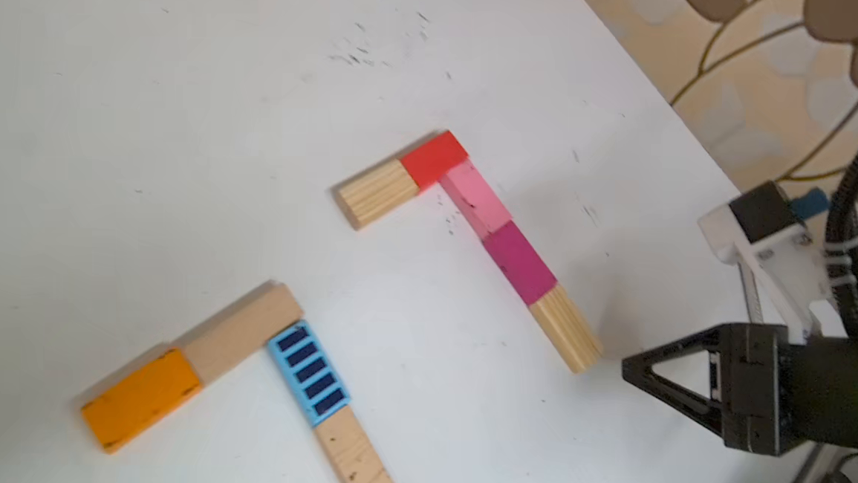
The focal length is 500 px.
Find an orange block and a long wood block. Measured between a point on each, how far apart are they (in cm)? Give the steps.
Orange block: pixel (142, 399), depth ≈ 27.7 cm
Long wood block: pixel (363, 479), depth ≈ 29.6 cm
Offset across the image ≈ 13.2 cm
Depth offset = 29.6 − 27.7 = 1.9 cm
Total distance = √(offset across the image² + depth offset²) = √(13.2² + 1.9²) = 13.3 cm
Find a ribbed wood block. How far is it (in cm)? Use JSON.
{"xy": [374, 195], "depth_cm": 37.4}
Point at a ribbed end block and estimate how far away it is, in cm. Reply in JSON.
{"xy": [563, 325], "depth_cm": 38.4}
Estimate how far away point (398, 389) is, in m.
0.337
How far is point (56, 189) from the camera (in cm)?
31.9
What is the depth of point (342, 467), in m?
0.295
